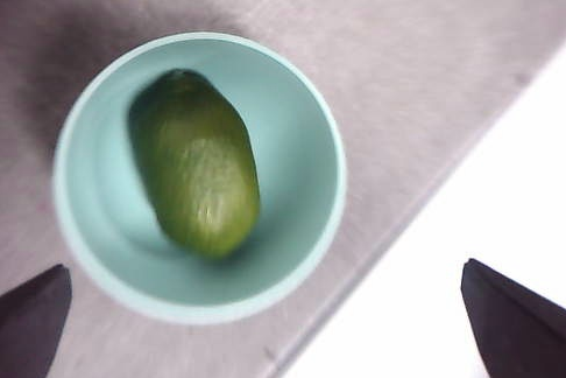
Counting only the direction the gripper points, the bowl at (86, 218) is ahead of the jaw tips by 3.7 in.
To center on the bowl at (86, 218), the arm must translate left.
